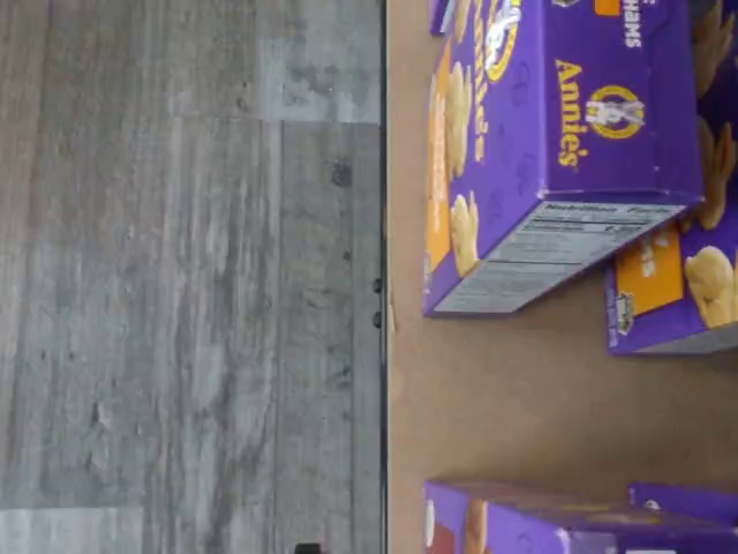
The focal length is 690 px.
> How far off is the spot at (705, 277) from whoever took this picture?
292 millimeters
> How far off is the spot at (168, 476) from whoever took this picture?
416 millimeters
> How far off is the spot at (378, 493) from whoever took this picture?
428 millimeters
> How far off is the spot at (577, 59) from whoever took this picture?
195 millimeters
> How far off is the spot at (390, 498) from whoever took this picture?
362 millimeters
